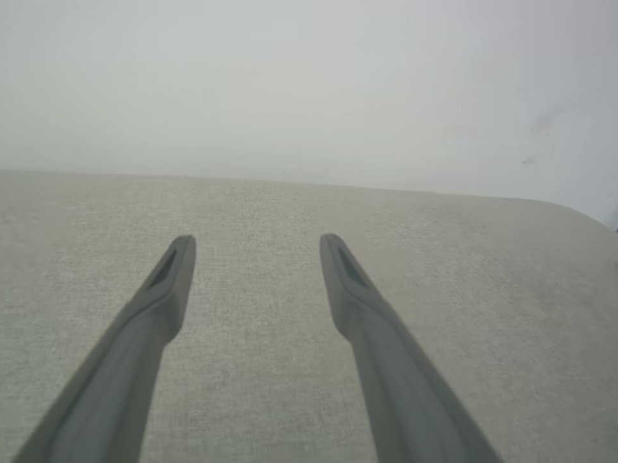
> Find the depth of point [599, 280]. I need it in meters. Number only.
0.385
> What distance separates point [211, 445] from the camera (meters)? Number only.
0.164
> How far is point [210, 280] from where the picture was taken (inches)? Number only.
10.0
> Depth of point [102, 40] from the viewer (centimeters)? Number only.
41.9
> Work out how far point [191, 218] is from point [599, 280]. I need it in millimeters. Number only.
458
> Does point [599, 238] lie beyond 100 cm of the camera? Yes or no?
No
